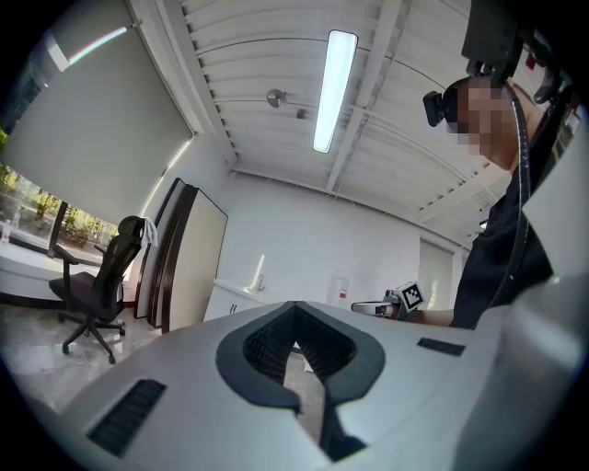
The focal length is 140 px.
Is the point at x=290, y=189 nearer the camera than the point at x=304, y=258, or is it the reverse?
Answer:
The point at x=304, y=258.
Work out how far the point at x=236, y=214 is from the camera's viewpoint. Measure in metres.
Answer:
2.45 m.
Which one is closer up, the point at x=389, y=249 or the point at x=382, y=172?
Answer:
The point at x=382, y=172.
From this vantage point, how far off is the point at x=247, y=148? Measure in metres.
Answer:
2.21 m.
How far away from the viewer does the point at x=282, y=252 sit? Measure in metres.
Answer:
2.27 m.
